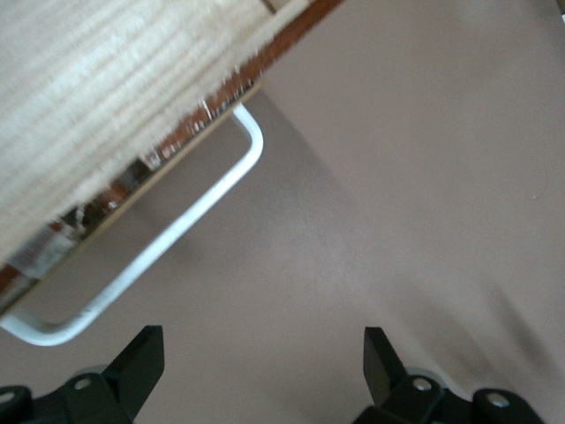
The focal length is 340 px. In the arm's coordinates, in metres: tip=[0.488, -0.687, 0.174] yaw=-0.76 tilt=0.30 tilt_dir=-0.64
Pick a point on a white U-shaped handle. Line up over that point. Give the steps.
White U-shaped handle: at (22, 322)
Where the gripper would land: (220, 269)
Gap right in the picture ≈ -0.116 m
Gap up in the picture ≈ 0.010 m, after correcting for the viewing angle (in raw pixels, the point is below the landing spot)
Picture right, in the arm's axes = (cos(yaw), sin(yaw)) = (cos(-0.76), sin(-0.76)) = (0.725, -0.689)
Picture up, in the arm's axes = (-sin(yaw), cos(yaw)) = (0.689, 0.725)
Move = gap right × picture right + gap up × picture up = -0.116 × (0.725, -0.689) + 0.010 × (0.689, 0.725) = (-0.077, 0.087) m
Goal = tip + move = (0.488, -0.687) + (-0.077, 0.087) = (0.411, -0.600) m
Distance to move = √((-0.077)² + 0.087²) = 0.116 m
Lined up before the move (within 0.02 m)? 0.116 ≥ 0.02, so no
